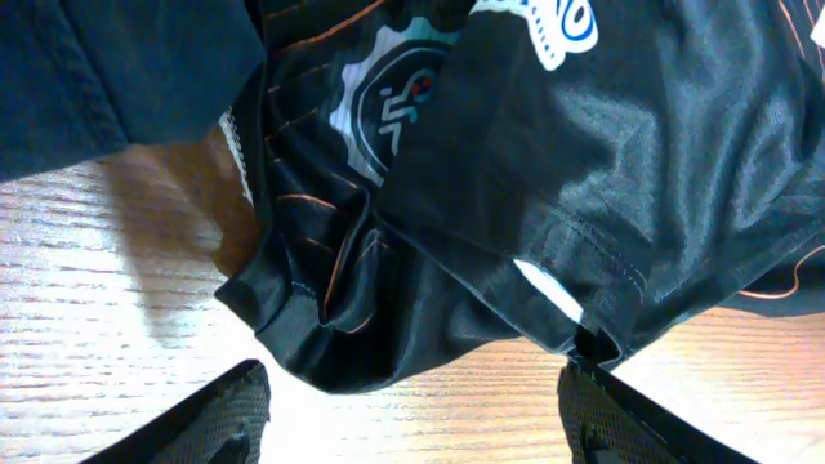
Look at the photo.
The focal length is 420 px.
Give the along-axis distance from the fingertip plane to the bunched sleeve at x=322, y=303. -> approximately 1.8cm
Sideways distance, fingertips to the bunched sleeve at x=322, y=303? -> left: 2.3cm
